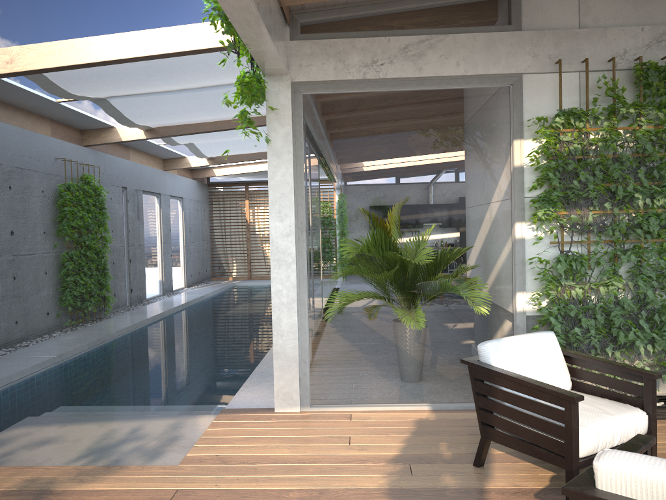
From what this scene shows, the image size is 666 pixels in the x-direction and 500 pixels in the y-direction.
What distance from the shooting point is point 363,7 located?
180 inches

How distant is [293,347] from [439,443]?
139cm

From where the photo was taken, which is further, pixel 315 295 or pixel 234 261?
pixel 234 261

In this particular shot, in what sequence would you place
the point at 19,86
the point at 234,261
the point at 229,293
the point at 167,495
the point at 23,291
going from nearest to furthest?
the point at 167,495, the point at 19,86, the point at 23,291, the point at 229,293, the point at 234,261

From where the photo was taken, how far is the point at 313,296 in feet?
15.4

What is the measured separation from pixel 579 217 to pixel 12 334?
734cm

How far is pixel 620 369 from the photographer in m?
3.45

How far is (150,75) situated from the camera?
272 inches

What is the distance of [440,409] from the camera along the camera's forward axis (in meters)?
4.64

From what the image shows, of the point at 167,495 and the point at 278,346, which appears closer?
the point at 167,495

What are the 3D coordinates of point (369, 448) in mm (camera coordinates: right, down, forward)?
(246, 1325, 3858)

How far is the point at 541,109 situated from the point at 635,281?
151 centimetres

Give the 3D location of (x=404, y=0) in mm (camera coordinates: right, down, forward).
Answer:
(566, -1960, 4543)

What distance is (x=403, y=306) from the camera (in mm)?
4662

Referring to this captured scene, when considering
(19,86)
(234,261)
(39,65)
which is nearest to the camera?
(39,65)

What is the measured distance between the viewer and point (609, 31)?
4.46 metres

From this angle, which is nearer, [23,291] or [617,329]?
[617,329]

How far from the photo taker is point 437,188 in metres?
4.62

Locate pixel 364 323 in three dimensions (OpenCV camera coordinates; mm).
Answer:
(256, 600, 4685)

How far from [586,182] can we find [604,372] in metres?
1.52

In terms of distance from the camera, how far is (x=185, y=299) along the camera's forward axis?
13.2 metres

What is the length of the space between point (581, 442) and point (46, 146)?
28.3ft

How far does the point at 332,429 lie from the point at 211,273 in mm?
14759
